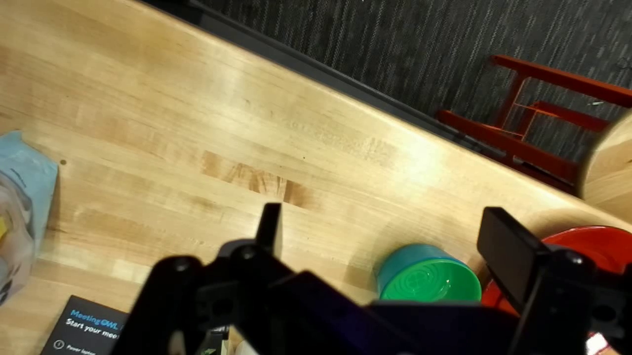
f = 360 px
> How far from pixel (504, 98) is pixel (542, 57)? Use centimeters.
20
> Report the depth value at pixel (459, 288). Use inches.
18
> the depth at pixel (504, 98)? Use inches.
56
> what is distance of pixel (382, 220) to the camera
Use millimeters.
425
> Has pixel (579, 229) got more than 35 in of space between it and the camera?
no
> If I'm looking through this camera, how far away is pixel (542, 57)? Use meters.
1.38
